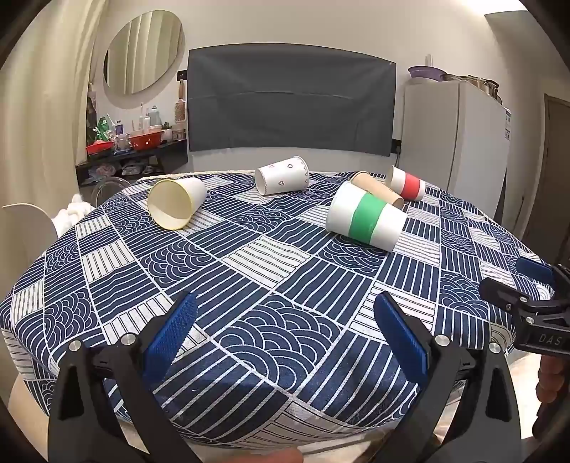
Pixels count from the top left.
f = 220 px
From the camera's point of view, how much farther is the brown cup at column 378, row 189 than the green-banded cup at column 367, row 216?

3.2 inches.

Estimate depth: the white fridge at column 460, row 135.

25.0 inches.

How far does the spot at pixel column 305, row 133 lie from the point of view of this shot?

42.3 inches.

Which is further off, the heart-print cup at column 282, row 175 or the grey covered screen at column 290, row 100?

The grey covered screen.

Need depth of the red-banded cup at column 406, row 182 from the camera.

16.7 inches.

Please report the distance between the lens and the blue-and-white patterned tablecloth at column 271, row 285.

7.9 inches.

